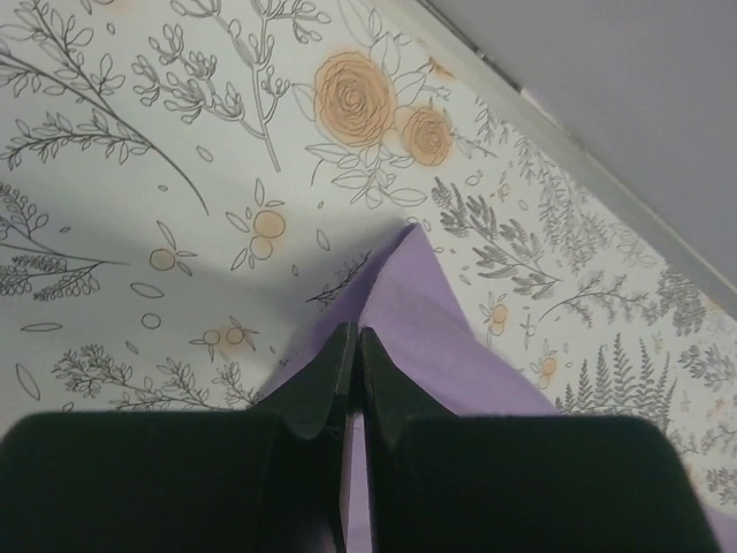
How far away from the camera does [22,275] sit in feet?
0.471

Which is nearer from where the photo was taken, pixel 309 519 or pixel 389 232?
pixel 309 519

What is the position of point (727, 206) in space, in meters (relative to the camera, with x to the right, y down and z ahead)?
(0.245, -0.049, 0.297)

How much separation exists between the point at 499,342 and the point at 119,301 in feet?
0.623

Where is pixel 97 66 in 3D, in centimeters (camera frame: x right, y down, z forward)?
(-8.6, -7.0, 14.7)

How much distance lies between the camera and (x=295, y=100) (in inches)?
7.08

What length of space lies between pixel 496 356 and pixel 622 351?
12.4cm

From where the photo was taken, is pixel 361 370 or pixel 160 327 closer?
pixel 361 370

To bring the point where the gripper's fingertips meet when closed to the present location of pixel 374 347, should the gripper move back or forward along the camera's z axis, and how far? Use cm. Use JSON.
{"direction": "back", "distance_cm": 3.0}

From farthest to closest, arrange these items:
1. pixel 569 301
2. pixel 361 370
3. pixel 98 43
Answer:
pixel 569 301
pixel 98 43
pixel 361 370

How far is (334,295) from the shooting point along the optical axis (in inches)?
7.82

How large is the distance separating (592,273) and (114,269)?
26.7 cm

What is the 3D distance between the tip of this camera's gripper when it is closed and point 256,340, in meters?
0.054

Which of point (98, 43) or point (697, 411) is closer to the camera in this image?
point (98, 43)

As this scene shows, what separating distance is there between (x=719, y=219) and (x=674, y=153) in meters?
0.088

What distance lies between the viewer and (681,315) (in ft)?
1.136

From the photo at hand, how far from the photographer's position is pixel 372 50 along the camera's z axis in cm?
19.4

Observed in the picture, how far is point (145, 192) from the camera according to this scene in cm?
15.8

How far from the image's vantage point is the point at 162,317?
0.166 m

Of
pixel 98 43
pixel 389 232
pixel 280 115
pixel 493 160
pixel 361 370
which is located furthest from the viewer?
pixel 493 160

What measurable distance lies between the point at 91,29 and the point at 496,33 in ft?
0.597

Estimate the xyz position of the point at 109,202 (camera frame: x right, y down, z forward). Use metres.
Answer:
(-0.085, -0.027, 0.153)

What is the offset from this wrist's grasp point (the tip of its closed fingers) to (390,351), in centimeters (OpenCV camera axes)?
(1.6, 1.5, 6.2)

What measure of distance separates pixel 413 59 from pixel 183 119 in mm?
107

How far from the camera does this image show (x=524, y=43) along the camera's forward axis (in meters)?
0.227

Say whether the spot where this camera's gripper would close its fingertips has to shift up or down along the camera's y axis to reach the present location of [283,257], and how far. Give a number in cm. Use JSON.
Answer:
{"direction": "up", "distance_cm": 2.7}

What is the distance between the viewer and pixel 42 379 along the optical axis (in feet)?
0.490
